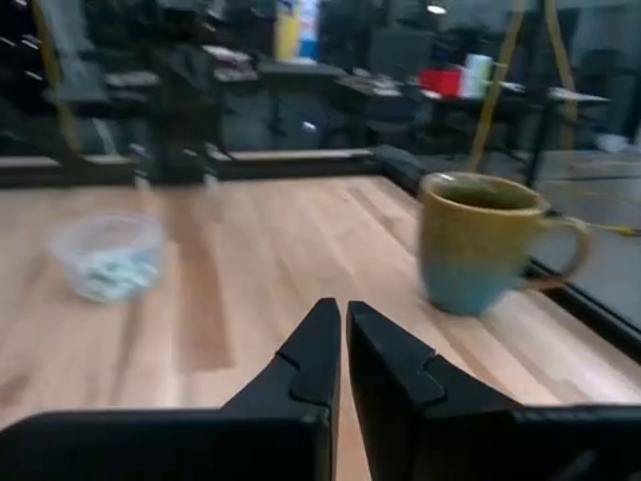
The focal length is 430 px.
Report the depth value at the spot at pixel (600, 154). 4364 mm
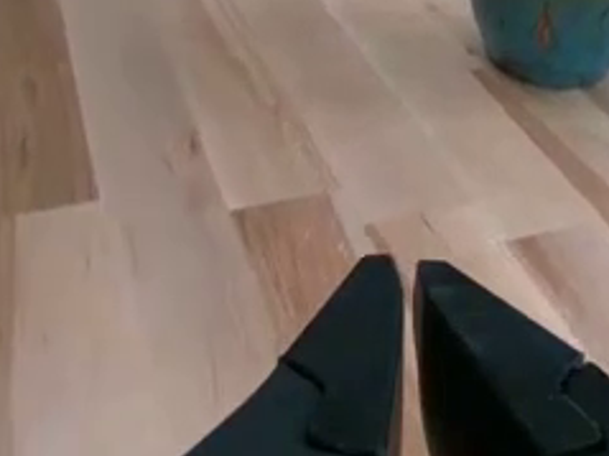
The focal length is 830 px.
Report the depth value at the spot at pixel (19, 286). 275 mm
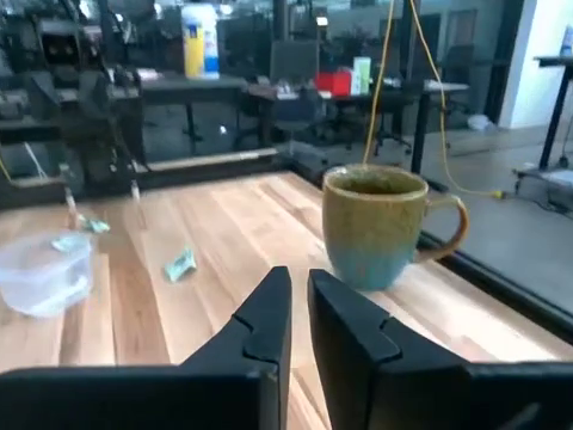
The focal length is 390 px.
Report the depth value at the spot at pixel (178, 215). 596 mm
